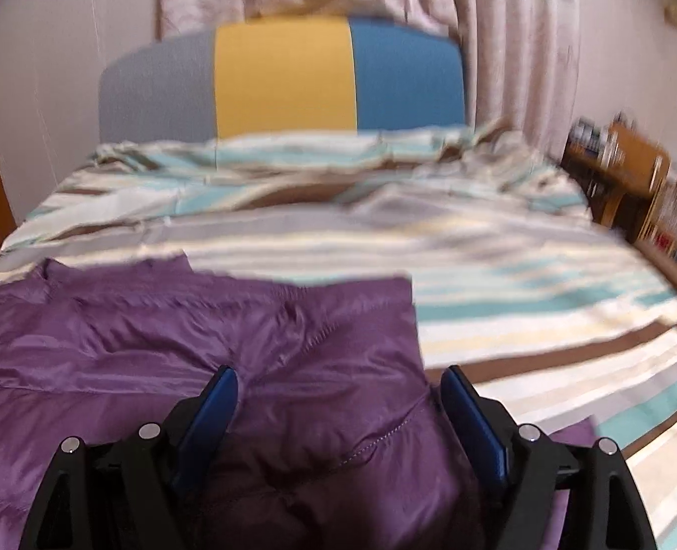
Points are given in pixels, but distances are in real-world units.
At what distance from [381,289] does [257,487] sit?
0.383 ft

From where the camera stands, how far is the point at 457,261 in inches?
9.52

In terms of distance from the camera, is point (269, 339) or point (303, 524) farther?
point (269, 339)

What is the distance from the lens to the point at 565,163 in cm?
109.2

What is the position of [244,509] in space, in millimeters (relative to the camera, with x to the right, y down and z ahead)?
(-33, 82, 81)

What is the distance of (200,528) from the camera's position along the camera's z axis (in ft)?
0.234

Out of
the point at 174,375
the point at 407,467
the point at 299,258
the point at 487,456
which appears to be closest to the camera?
the point at 487,456

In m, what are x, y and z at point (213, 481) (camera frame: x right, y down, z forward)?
(-0.047, 0.076, 0.089)

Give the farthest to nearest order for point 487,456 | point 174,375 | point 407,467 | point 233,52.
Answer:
point 233,52 → point 174,375 → point 407,467 → point 487,456

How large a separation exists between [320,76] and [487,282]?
0.739m

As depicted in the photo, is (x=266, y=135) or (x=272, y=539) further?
(x=266, y=135)

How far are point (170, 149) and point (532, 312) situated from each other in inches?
31.83

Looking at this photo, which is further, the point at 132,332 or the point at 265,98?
the point at 265,98

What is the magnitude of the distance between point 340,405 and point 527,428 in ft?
0.238

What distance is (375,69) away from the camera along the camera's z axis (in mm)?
723

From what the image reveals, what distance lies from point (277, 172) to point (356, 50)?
43.9 cm

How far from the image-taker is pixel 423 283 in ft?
0.735

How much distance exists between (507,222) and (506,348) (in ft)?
0.559

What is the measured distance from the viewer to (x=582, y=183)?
1066mm

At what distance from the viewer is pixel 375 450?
4.03 inches

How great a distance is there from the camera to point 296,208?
0.304m

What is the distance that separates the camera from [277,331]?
0.145 m

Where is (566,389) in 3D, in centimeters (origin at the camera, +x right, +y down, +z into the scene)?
(14.6, 7.1, 14.6)
